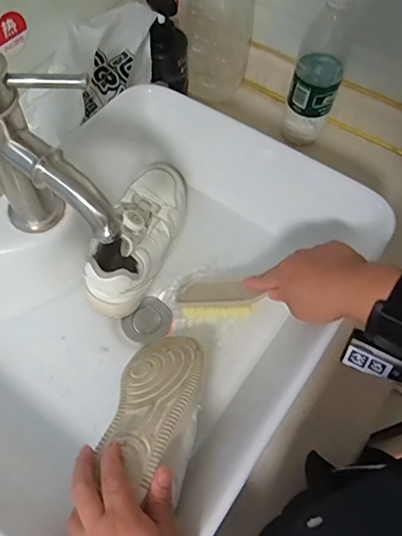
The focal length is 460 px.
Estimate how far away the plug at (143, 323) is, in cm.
54.5
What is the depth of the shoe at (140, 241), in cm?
56.5
